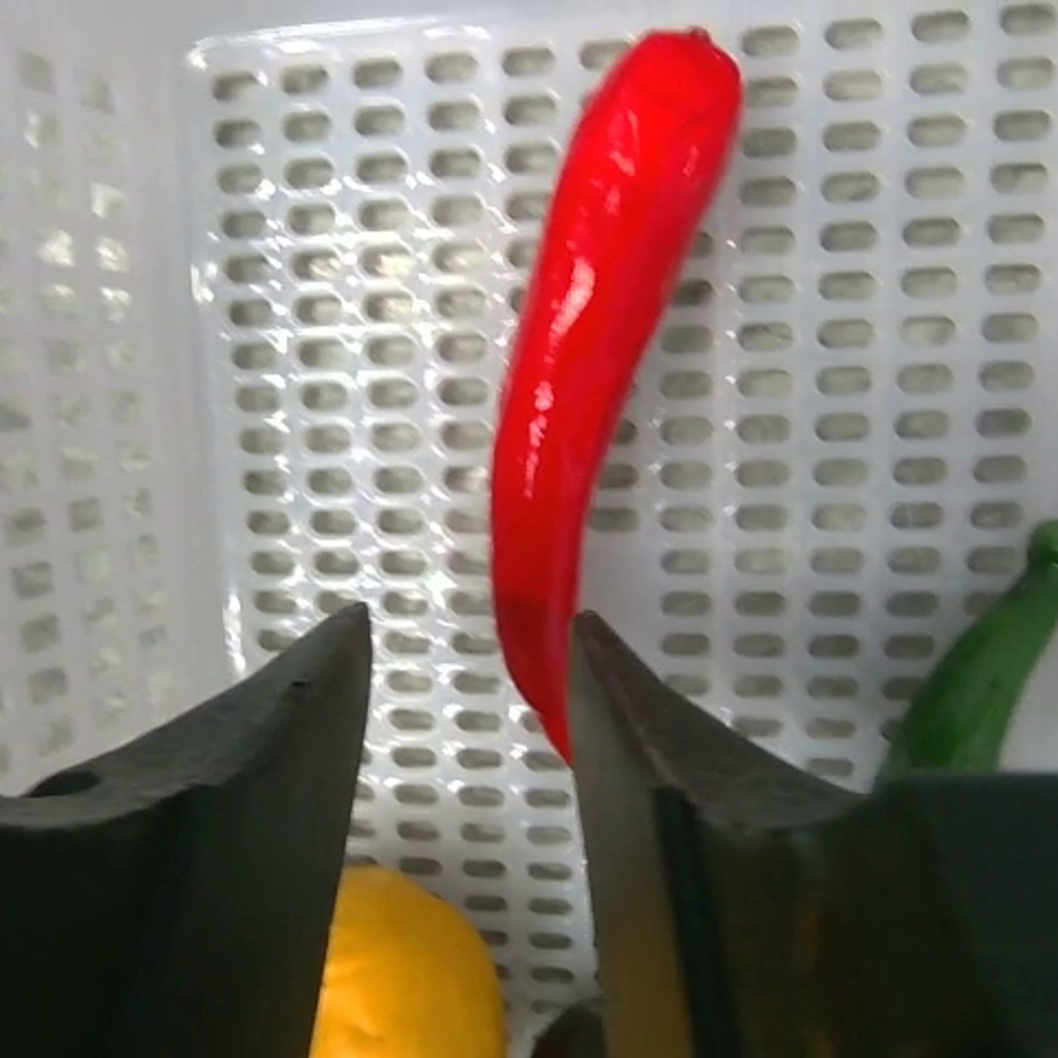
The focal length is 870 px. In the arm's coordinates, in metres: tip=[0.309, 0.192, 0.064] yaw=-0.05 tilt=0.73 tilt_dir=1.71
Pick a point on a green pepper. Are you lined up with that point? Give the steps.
Green pepper: pixel (959, 715)
Going straight down, the gripper lands at: (485, 603)
Gap right in the image ≈ 0.092 m
Gap up in the image ≈ -0.021 m
Image right, in the arm's axes = (cos(yaw), sin(yaw)) = (cos(-0.05), sin(-0.05)) = (0.999, -0.050)
Image up, in the arm's axes = (-sin(yaw), cos(yaw)) = (0.050, 0.999)
Move = gap right × image right + gap up × image up = 0.092 × (0.999, -0.050) + (-0.021) × (0.050, 0.999) = (0.091, -0.026) m
New position = tip + move = (0.309, 0.192) + (0.091, -0.026) = (0.400, 0.166) m
Distance to move = √(0.091² + (-0.026)²) = 0.095 m
Lined up (within 0.02 m)? 0.095 ≥ 0.02, so no
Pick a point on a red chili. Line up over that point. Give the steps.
Red chili: pixel (646, 155)
Going straight down, the gripper lands at: (485, 603)
Gap right in the image ≈ 0.029 m
Gap up in the image ≈ 0.081 m
Image right, in the arm's axes = (cos(yaw), sin(yaw)) = (cos(-0.05), sin(-0.05)) = (0.999, -0.050)
Image up, in the arm's axes = (-sin(yaw), cos(yaw)) = (0.050, 0.999)
Move = gap right × image right + gap up × image up = 0.029 × (0.999, -0.050) + 0.081 × (0.050, 0.999) = (0.033, 0.079) m
New position = tip + move = (0.309, 0.192) + (0.033, 0.079) = (0.342, 0.271) m
Distance to move = √(0.033² + 0.079²) = 0.086 m
Lined up before the move (within 0.02 m)? 0.086 ≥ 0.02, so no
